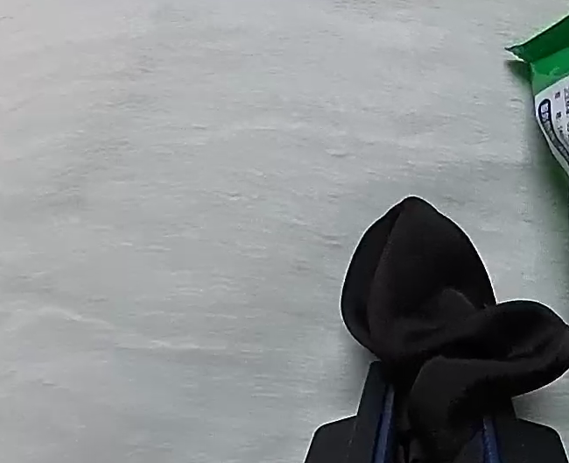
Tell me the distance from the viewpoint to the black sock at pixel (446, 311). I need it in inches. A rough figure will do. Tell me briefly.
Approximately 4in.

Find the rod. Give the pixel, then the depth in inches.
I don't see any rod in this image.

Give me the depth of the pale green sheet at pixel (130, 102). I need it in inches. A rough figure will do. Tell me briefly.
It's about 5in away.

